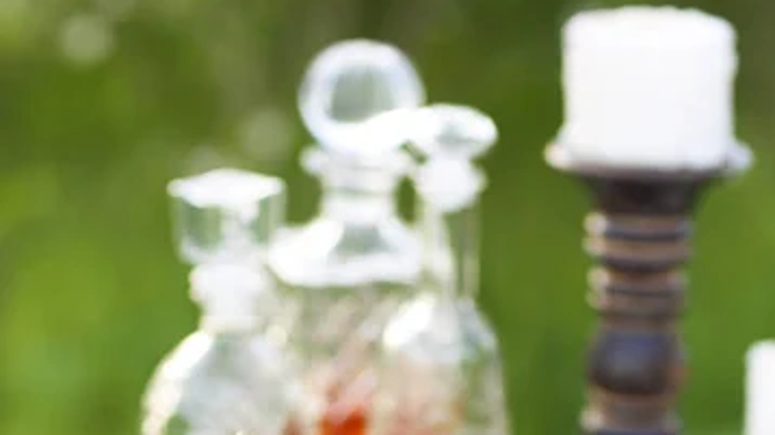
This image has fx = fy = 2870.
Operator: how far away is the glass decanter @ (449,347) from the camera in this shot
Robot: 56.9in.
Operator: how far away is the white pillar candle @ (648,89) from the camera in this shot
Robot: 56.0in.
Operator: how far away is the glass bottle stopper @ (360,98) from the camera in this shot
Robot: 57.8in.
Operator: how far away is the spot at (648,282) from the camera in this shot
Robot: 57.4in.
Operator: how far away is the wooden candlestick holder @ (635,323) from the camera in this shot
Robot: 57.7in.
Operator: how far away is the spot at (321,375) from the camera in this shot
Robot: 58.8in.
